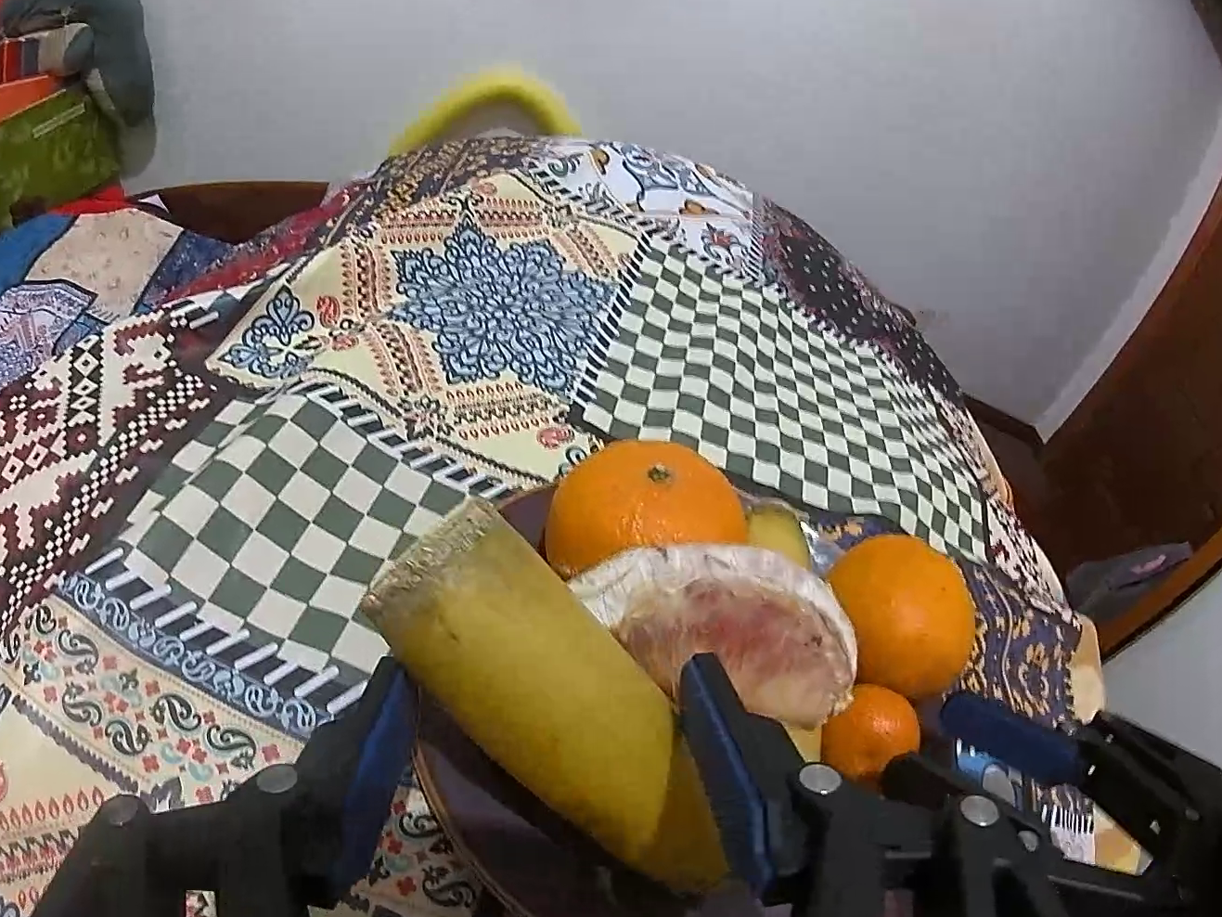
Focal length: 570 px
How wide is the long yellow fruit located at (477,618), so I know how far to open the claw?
3.3 centimeters
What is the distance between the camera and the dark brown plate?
12.0 centimeters
